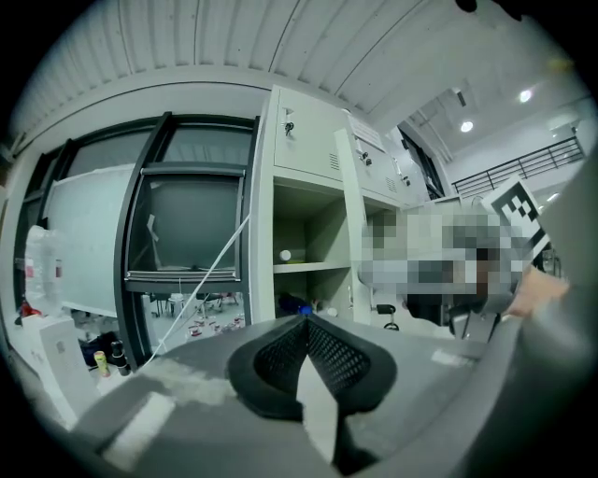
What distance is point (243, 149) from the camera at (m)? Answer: Approximately 1.162 m
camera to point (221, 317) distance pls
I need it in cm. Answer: Approximately 126.8 cm
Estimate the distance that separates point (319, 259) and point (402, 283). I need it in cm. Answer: Approximately 52.1 cm
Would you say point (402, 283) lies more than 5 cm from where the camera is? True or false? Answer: True
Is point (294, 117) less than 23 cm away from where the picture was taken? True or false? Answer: False
